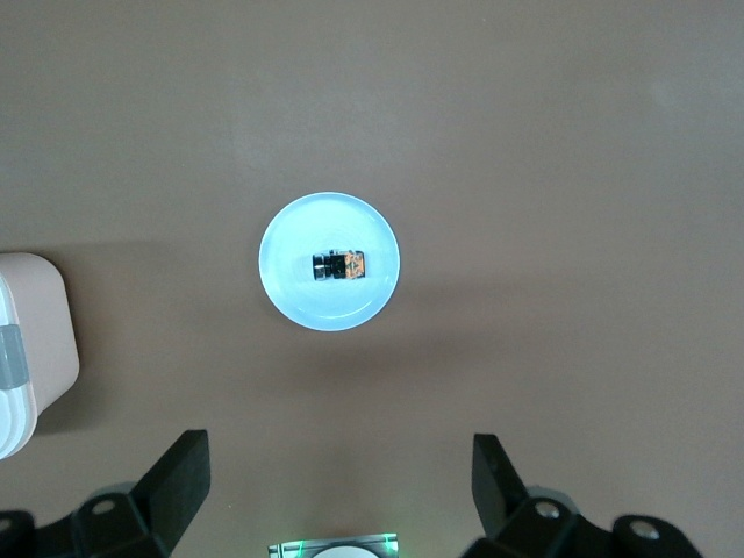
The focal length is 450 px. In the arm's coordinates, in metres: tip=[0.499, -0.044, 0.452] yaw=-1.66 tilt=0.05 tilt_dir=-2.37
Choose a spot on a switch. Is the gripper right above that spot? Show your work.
Switch: pixel (338, 266)
Where the gripper would land: (350, 276)
Offset right in the image ≈ -0.014 m
Offset up in the image ≈ 0.014 m
Image right, in the arm's axes = (cos(yaw), sin(yaw)) = (cos(-1.66), sin(-1.66)) = (-0.089, -0.996)
Image up, in the arm's axes = (-sin(yaw), cos(yaw)) = (0.996, -0.089)
Move = offset right · image right + offset up · image up = -0.014 · (-0.089, -0.996) + 0.014 · (0.996, -0.089) = (0.015, 0.013) m
Target = tip + move = (0.499, -0.044) + (0.015, 0.013) = (0.514, -0.031) m
Length of the move = √(0.015² + 0.013²) = 0.01985 m
Lined up (within 0.02 m)? 0.01985 < 0.02, so yes
